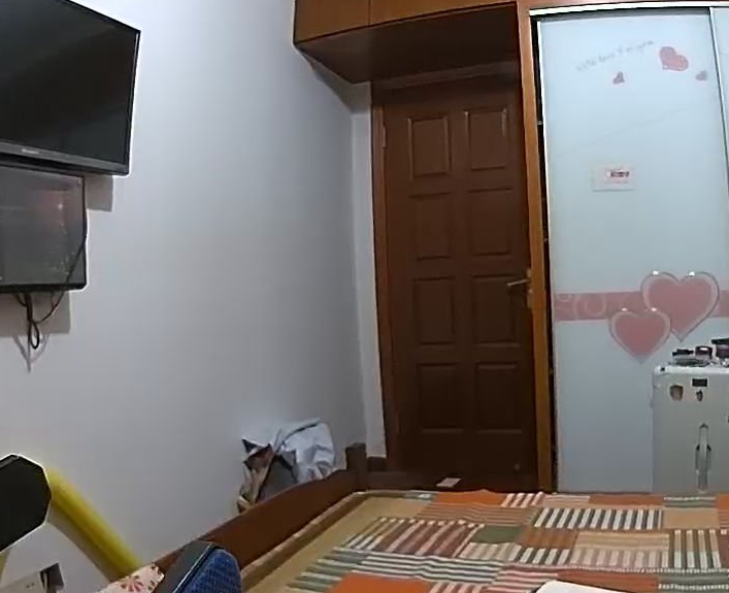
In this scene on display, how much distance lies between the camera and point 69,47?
4.721 feet

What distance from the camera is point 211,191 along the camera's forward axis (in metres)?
2.192

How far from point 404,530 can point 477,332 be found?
1773mm

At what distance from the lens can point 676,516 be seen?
1.208 m

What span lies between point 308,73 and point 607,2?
4.472ft

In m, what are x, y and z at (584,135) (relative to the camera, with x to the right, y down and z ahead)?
(0.795, -0.622, 2.246)

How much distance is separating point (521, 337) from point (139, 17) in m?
2.134

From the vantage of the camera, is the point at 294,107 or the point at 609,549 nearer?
the point at 609,549

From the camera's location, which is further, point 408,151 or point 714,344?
point 408,151

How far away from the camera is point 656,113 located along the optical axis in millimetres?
2121

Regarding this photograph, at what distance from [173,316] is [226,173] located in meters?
0.588

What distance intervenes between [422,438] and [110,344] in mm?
1852

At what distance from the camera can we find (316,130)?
2911 mm

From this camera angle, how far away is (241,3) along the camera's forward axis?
91.24 inches

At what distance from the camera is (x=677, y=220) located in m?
2.093

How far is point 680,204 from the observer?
2.090 m

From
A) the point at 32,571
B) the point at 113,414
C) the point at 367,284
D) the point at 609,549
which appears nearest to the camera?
the point at 609,549

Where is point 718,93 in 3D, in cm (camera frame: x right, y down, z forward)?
(125.0, -79.7, 201.3)

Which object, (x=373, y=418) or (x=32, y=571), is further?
(x=373, y=418)

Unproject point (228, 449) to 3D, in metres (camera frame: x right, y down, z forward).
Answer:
(-0.493, 0.519, 2.179)

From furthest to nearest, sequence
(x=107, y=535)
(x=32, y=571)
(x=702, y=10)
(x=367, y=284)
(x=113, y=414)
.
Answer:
(x=367, y=284), (x=702, y=10), (x=113, y=414), (x=107, y=535), (x=32, y=571)

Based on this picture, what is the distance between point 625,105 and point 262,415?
70.68 inches

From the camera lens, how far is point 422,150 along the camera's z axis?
314.7 centimetres
